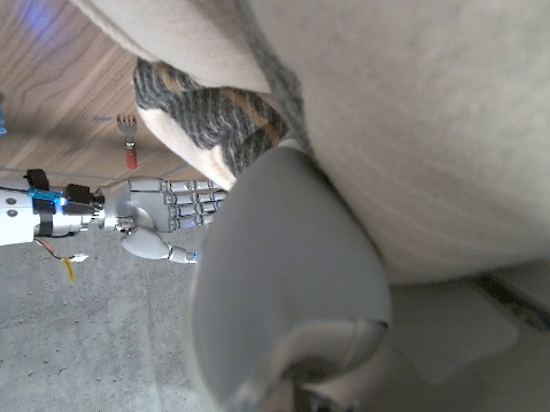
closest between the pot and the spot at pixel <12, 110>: no pot in view
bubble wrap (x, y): can't see any bubble wrap
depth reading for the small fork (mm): 484
